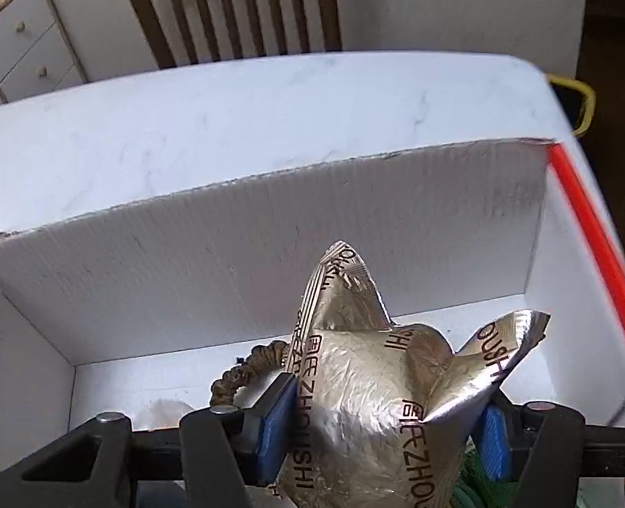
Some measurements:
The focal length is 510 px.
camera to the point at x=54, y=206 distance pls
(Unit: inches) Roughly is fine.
16

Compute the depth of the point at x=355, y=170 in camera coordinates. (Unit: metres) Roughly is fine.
0.20

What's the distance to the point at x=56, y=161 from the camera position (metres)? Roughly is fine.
0.45

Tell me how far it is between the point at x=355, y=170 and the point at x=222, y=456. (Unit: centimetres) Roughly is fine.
14

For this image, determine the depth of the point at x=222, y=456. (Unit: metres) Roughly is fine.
0.08

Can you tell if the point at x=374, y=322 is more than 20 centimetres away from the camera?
No

